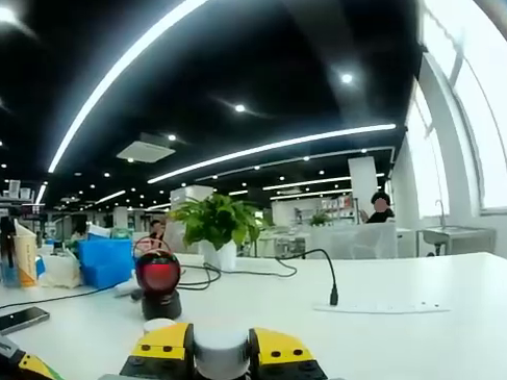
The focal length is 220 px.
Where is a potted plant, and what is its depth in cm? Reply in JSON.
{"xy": [220, 222], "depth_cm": 83.0}
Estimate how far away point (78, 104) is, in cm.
230.4
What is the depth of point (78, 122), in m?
2.498
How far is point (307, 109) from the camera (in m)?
3.029
